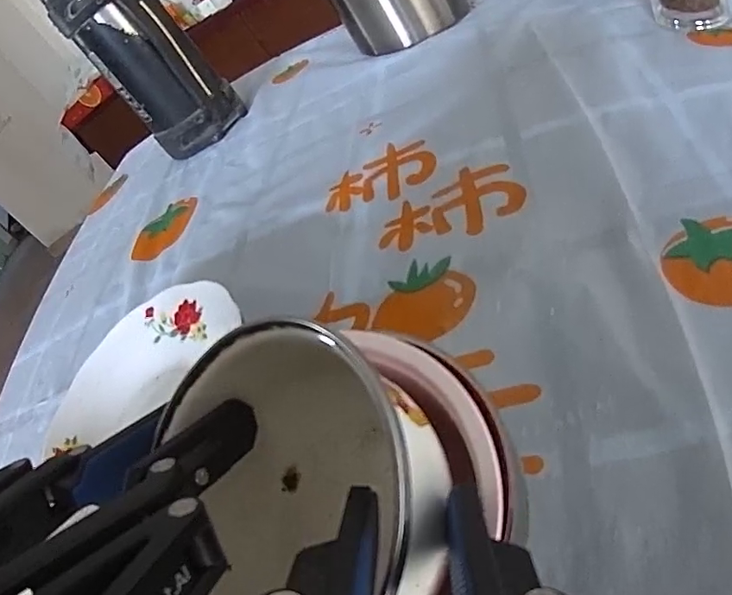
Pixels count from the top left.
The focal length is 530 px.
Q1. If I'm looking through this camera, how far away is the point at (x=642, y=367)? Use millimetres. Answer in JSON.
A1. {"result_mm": 182}

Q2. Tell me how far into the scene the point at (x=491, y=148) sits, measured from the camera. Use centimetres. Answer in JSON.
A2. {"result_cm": 31.7}

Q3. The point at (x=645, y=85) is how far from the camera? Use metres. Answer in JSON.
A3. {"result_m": 0.290}

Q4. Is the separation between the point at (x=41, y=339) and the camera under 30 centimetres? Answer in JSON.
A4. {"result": false}

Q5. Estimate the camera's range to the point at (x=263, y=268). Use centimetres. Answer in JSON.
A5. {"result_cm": 35.8}

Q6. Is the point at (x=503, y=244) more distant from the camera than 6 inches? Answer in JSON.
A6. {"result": true}

